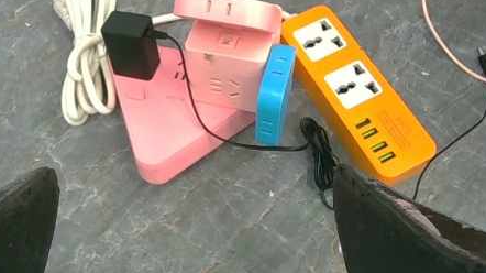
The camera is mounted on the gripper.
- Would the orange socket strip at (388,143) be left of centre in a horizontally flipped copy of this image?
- Yes.
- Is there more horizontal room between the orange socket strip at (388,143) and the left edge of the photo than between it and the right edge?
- Yes.
